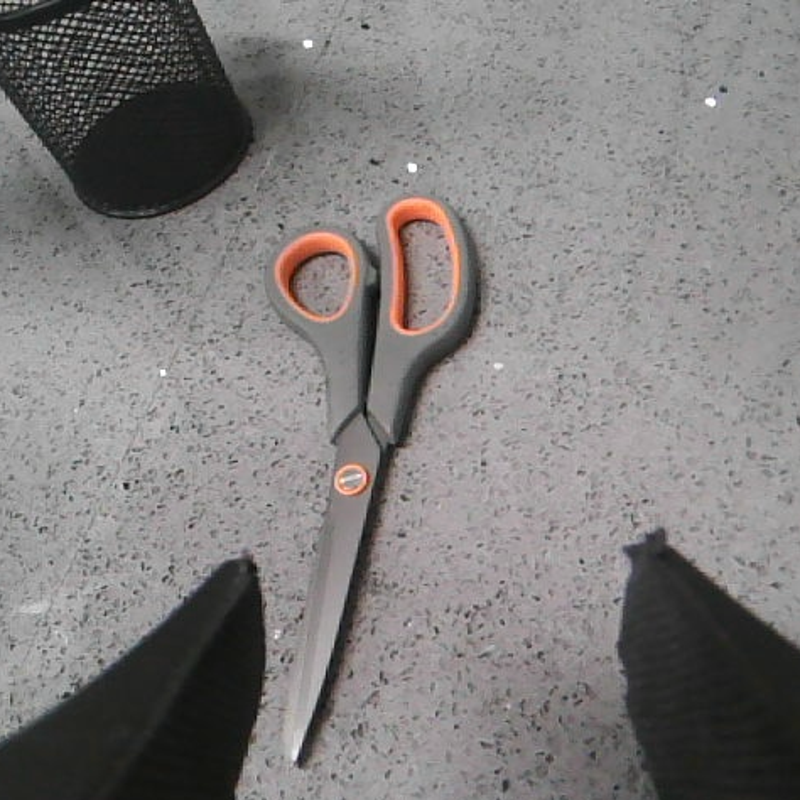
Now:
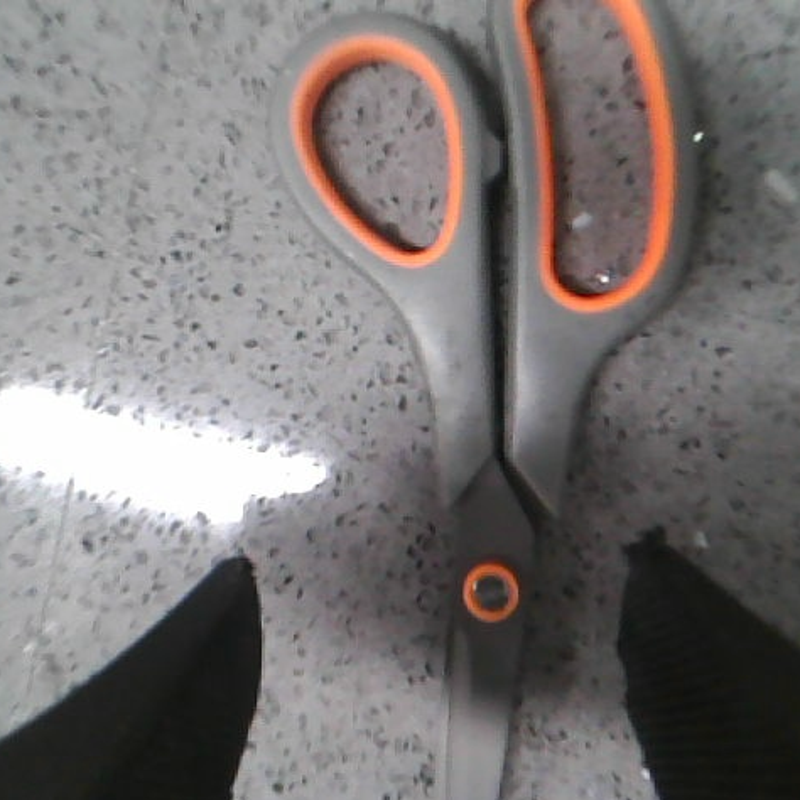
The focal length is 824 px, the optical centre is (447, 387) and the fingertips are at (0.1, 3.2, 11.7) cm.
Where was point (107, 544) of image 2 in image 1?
[137, 484]
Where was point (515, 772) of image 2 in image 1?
[361, 609]
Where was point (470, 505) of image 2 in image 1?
[343, 435]
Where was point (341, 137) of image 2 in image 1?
[303, 285]
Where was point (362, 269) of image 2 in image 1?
[300, 327]
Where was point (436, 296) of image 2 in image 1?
[335, 334]
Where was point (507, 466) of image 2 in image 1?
[366, 412]
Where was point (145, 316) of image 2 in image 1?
[188, 369]
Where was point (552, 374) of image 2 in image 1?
[392, 364]
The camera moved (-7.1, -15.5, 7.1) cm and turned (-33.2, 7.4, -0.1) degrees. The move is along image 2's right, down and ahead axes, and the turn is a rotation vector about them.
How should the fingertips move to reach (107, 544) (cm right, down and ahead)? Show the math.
Match in image 1: (137, 484)
Lens distortion: small
Corrected for the turn = (137, 484) rotated by (33.2, -7.4, 0.1) degrees = (-38, -36)
Parallax in y = -36 - 544 = -580 px
Pixels from centre = -36 - 387 = -423 px
Depth = (focal length * move down - pixels from centre * move ahead) / parallax = (824 * (-15.5) - (-423) * 7.1) / (-580) = (-12772 - (-3003.3)) / (-580) = -9768.7 / (-580) = 16.8 cm
Right of the camera = (x - centre x) * depth / focal length = (107 - 447) * 16.8 / 824 = -6.9 cm
Down from the camera = (y - centre y) * depth / focal length = (544 - 387) * 16.8 / 824 = 3.2 cm
From the fingertips = (right, down, depth) - fingertips = (-6.9, 3.2, 16.8) - (0.1, 3.2, 11.7) = (-7.0, 0.0, 5.1) cm
Between the fingers? no
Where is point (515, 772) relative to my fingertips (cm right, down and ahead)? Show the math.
Match in image 1: (361, 609)
Lens distortion: small
Corrected for the turn = (361, 609) rotated by (33.2, -7.4, 0.1) degrees = (246, 116)
Parallax in y = 116 - 772 = -656 px
Pixels from centre = 116 - 387 = -271 px
Depth = (focal length * move down - pixels from centre * move ahead) / parallax = (824 * (-15.5) - (-271) * 7.1) / (-656) = (-12772 - (-1924.1)) / (-656) = -10847.9 / (-656) = 16.5 cm
Right of the camera = (x - centre x) * depth / focal length = (515 - 447) * 16.5 / 824 = 1.4 cm
Down from the camera = (y - centre y) * depth / focal length = (772 - 387) * 16.5 / 824 = 7.7 cm
From the fingertips = (right, down, depth) - fingertips = (1.4, 7.7, 16.5) - (0.1, 3.2, 11.7) = (1.3, 4.5, 4.8) cm
Between the fingers? no
